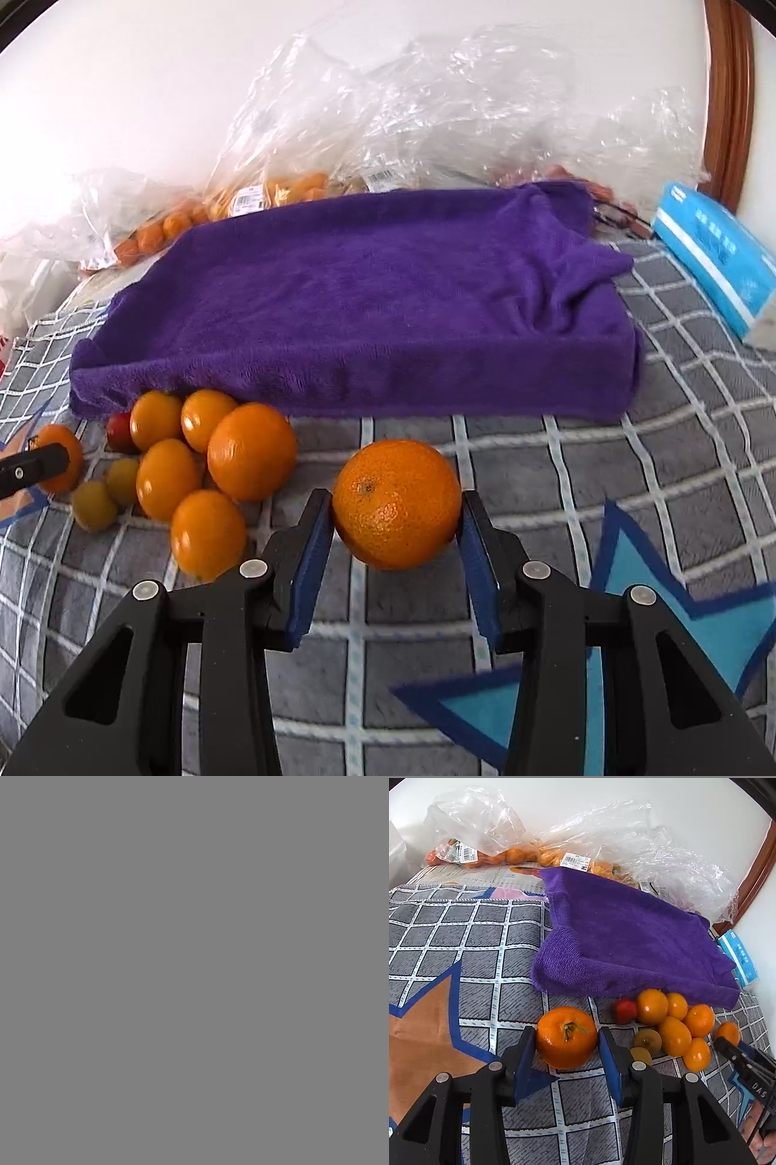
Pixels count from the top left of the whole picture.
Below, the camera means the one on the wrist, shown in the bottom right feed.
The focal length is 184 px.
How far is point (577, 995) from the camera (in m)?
0.158
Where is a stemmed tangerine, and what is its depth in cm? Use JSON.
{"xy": [560, 1051], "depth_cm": 9.9}
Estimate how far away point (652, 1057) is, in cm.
13.5
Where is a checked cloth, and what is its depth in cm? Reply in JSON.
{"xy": [450, 944], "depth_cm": 15.3}
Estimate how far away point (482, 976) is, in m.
0.143
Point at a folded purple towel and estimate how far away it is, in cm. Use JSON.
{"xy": [629, 935], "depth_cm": 23.5}
